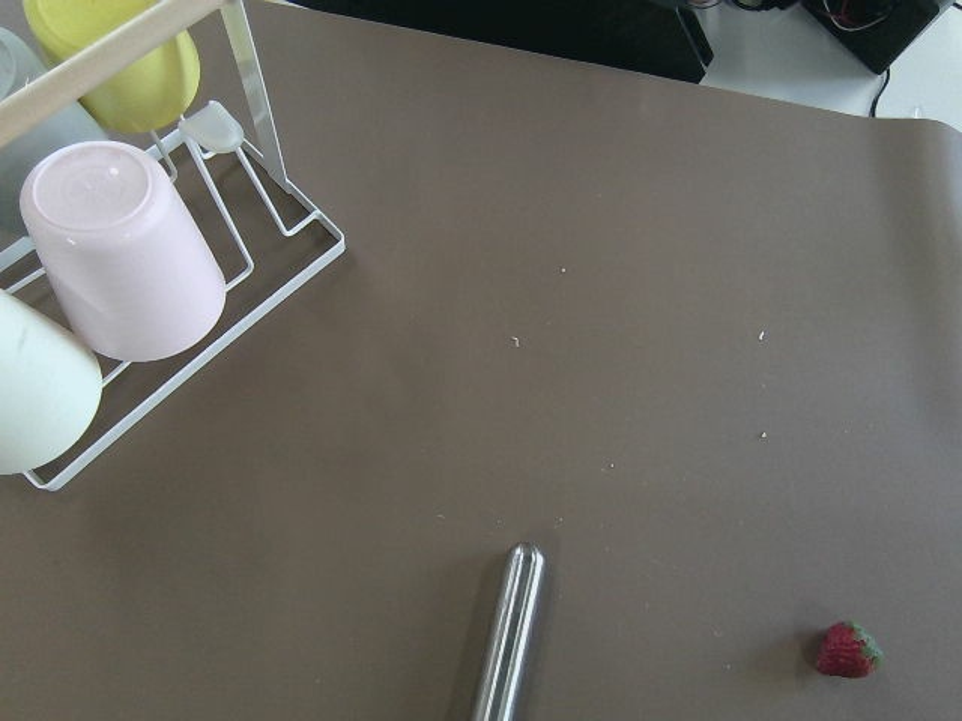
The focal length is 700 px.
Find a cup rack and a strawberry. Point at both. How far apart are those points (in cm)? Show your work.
Cup rack: at (152, 29), depth ≈ 29.4 cm
Strawberry: at (850, 654), depth ≈ 41.2 cm
Offset across the image ≈ 47.4 cm
Depth offset = 41.2 − 29.4 = 11.8 cm
Distance = √(offset across the image² + depth offset²) = √(47.4² + 11.8²) = 48.8 cm
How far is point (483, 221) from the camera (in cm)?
48.5
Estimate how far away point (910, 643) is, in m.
0.444
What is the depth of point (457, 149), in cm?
49.8
